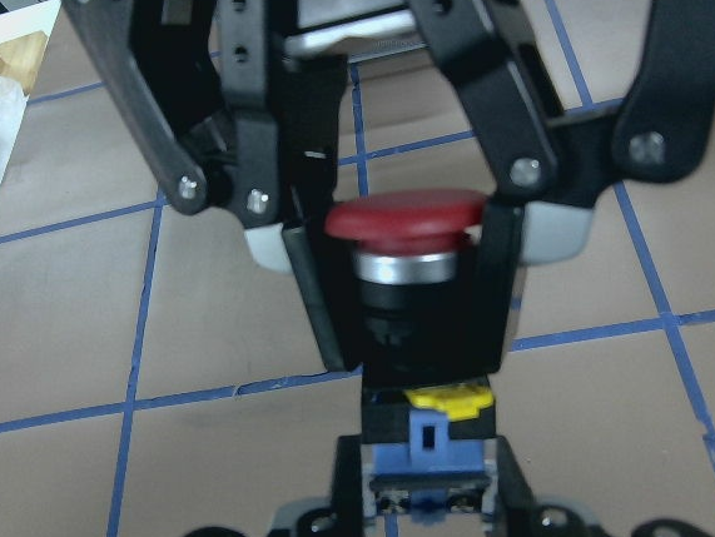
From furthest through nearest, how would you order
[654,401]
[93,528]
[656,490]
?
1. [93,528]
2. [654,401]
3. [656,490]

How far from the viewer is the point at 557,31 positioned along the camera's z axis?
638 mm

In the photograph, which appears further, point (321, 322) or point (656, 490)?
point (656, 490)

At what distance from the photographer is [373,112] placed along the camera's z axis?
2.135 feet

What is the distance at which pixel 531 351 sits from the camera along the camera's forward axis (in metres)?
0.473

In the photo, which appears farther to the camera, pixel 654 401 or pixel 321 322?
pixel 654 401

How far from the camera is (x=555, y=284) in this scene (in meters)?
0.496

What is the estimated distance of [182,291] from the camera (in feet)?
1.958

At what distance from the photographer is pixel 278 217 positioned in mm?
130

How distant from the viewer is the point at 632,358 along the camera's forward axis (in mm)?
449

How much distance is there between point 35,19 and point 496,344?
1.161m

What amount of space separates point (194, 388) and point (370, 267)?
455 millimetres

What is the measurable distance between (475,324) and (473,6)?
63 mm

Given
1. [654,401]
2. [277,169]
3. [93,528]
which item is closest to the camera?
[277,169]

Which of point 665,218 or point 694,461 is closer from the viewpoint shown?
point 694,461

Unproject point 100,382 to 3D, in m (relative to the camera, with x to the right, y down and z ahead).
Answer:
(-0.247, 0.110, 0.568)

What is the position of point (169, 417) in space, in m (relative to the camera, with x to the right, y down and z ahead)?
(-0.169, 0.134, 0.530)

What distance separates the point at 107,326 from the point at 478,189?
15.69 inches

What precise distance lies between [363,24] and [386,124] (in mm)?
542

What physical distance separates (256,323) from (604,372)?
30.9cm

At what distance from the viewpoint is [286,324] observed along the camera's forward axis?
545mm

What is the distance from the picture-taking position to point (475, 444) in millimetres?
127

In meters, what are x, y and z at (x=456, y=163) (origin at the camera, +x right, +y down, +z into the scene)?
(0.100, -0.107, 0.585)
